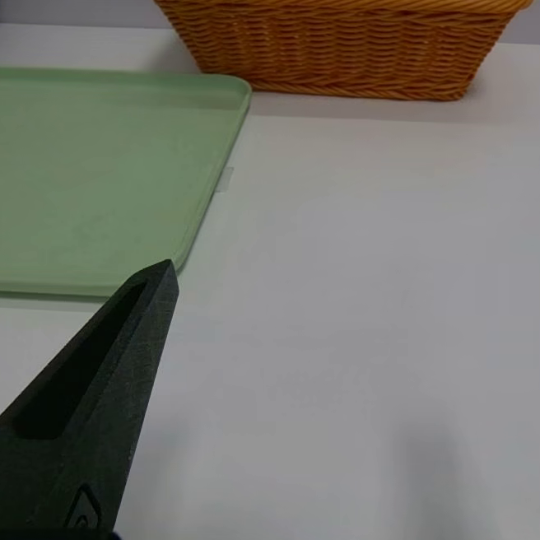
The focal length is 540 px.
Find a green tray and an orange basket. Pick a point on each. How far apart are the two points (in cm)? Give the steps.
Green tray: pixel (16, 179), depth ≈ 34.3 cm
Orange basket: pixel (348, 48), depth ≈ 40.9 cm
Offset in the image plane ≈ 24.6 cm
Depth offset = 40.9 − 34.3 = 6.6 cm
Total distance = √(offset in the image plane² + depth offset²) = √(24.6² + 6.6²) = 25.5 cm
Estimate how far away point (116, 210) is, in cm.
32.0
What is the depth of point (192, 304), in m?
0.265
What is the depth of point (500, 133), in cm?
40.8
